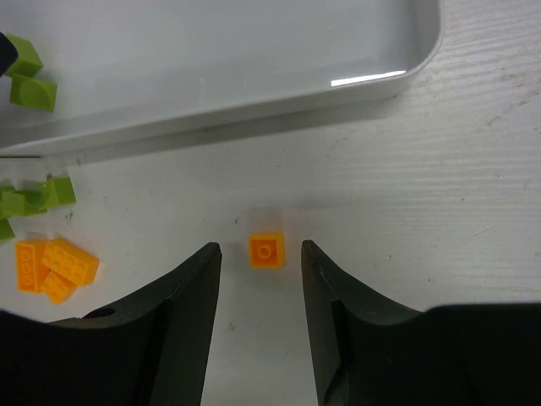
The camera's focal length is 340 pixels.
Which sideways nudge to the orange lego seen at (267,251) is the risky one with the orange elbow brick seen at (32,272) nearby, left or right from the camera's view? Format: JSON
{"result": "left"}
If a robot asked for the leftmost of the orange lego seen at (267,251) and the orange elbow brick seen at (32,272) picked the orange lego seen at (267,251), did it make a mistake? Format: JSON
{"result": "yes"}
